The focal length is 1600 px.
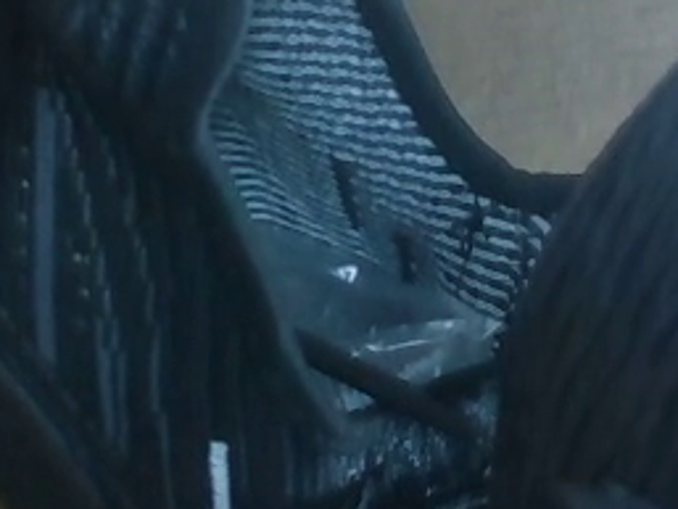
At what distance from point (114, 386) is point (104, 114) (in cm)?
4.1

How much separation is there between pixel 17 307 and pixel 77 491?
0.126ft

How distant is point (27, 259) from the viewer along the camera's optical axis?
8.08 inches

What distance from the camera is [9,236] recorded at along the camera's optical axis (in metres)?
0.204

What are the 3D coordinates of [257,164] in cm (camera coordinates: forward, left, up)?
(26.5, 1.3, 1.5)

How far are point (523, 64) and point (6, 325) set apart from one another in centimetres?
10.1

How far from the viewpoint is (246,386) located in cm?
21.2

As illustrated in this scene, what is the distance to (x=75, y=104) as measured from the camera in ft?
0.643

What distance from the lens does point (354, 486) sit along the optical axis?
228 mm

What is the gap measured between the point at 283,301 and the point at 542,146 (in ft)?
0.274

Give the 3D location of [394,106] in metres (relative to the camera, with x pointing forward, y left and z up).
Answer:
(0.258, -0.009, 0.024)

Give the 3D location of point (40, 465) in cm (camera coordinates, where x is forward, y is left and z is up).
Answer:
(23.6, 4.5, -3.2)

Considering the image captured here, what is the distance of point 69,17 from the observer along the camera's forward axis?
18.3 cm

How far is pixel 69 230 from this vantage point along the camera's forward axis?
204 millimetres

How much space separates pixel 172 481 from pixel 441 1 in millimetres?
91

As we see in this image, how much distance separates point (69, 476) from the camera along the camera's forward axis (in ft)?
0.763

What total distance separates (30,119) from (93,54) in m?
0.020

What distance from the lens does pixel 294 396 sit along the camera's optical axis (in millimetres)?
214
